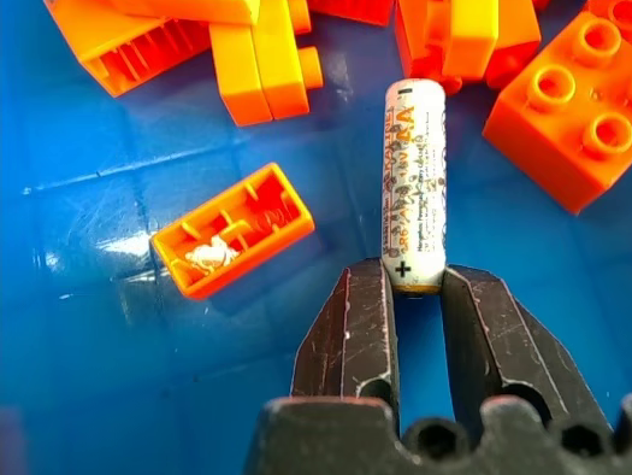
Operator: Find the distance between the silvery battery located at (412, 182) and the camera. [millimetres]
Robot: Looks like 108mm.
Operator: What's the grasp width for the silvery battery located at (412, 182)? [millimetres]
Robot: 14mm wide.
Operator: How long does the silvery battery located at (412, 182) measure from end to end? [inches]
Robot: 2.0in end to end.
